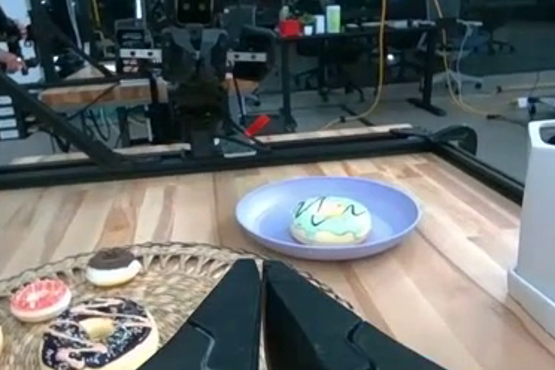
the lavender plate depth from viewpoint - 58.3cm
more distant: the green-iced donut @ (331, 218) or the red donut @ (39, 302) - the green-iced donut
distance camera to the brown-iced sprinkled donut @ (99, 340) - 32.8cm
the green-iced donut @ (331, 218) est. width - 7.8cm
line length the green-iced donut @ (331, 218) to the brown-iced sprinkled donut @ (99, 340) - 26.4cm
